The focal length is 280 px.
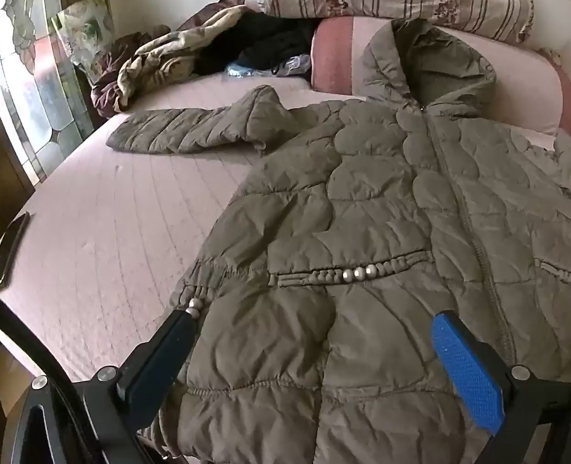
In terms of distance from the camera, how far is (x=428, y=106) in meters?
0.466

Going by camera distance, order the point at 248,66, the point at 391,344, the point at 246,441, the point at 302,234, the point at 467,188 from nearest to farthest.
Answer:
the point at 246,441 → the point at 391,344 → the point at 302,234 → the point at 467,188 → the point at 248,66

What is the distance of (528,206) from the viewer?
0.818ft

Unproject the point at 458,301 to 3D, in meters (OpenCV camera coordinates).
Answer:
(0.124, 0.051, 0.172)

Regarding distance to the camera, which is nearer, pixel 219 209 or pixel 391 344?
pixel 391 344

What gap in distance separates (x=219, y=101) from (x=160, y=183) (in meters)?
0.301

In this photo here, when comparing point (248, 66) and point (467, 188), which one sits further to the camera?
point (248, 66)

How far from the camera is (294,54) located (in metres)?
0.674

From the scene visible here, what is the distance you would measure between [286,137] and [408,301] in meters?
0.265

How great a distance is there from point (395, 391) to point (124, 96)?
810mm

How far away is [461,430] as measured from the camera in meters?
0.113

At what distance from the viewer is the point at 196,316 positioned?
0.189 meters

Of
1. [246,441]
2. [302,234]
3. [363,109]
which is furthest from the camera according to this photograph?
[363,109]

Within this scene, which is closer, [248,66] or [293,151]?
[293,151]

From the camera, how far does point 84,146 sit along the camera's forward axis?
542mm

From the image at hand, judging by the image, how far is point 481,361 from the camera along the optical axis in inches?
2.50

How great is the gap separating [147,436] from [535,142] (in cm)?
83.8

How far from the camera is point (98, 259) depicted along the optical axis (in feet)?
0.940

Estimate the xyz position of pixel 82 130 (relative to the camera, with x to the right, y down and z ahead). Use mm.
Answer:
(-830, -398, 866)

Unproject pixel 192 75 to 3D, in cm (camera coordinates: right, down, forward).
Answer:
(-29.2, -46.8, 72.6)

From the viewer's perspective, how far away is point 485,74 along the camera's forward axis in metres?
0.418

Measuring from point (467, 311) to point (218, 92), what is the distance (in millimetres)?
678

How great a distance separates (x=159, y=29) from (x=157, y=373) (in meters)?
1.162
